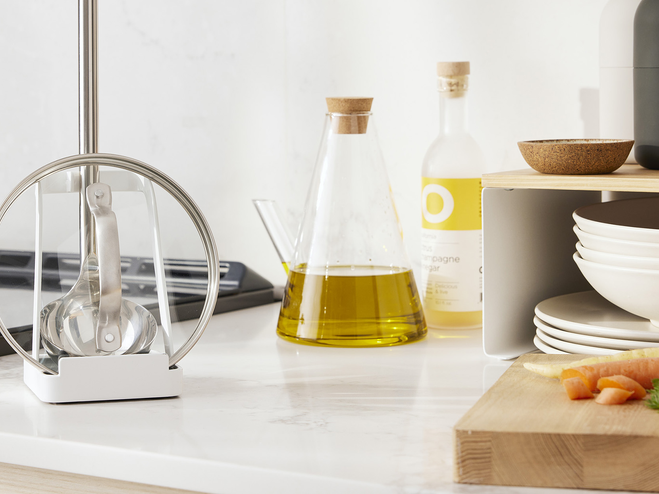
- Any idea how far the cork-topped bottle at (452, 210) is from the white salt grinder at (623, 27)?
a) 0.37 m b) 0.12 m c) 0.07 m d) 0.21 m
- d
- How far does the camera sit from the white salt grinder at (623, 27)?
a) 0.58 m b) 1.23 m
- b
- In three-dimensional space, how far apart are the glass pot lid at (98, 263) and the spot at (378, 272)?
a) 0.27 m b) 0.50 m
- a
- What margin of depth does the spot at (358, 210) have over the glass pot lid at (98, 263)?
a) 0.18 m b) 0.11 m c) 0.06 m
- a
- What distance is the spot at (378, 272) from the camera at?
a) 2.48 m b) 10.54 m c) 5.11 m d) 1.20 m
- d
- How much distance lies between the spot at (469, 0) and the spot at (242, 39), point to point?
a) 0.65 m b) 0.41 m c) 0.25 m
- c
- distance from camera to the cork-topped bottle at (452, 210)?
a) 1.24 m b) 2.39 m
- a
